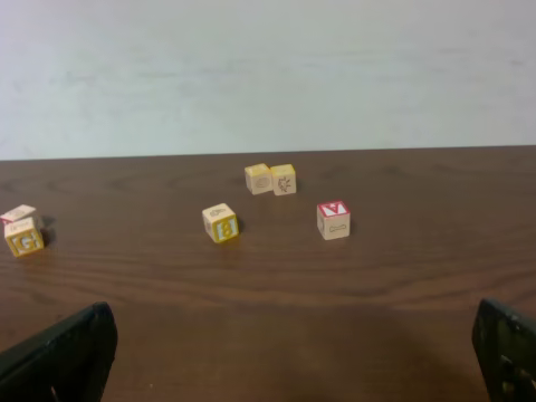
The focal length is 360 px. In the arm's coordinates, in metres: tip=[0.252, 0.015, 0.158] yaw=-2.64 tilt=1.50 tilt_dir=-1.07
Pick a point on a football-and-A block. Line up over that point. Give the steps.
Football-and-A block: pixel (24, 238)
Spot straight below the gripper: below the picture
Error right in the picture ≈ -0.315 m
Error up in the picture ≈ 0.271 m
Picture right, in the arm's axes = (cos(yaw), sin(yaw)) = (cos(-2.64), sin(-2.64)) = (-0.877, -0.481)
Picture up, in the arm's axes = (-sin(yaw), cos(yaw)) = (0.481, -0.877)
Move = error right × picture right + error up × picture up = -0.315 × (-0.877, -0.481) + 0.271 × (0.481, -0.877) = (0.407, -0.086) m
Target = tip + move = (0.252, 0.015) + (0.407, -0.086) = (0.659, -0.071) m
Distance to move = √(0.407² + (-0.086)²) = 0.416 m
Lined up before the move (within 0.02 m)? 0.416 ≥ 0.02, so no
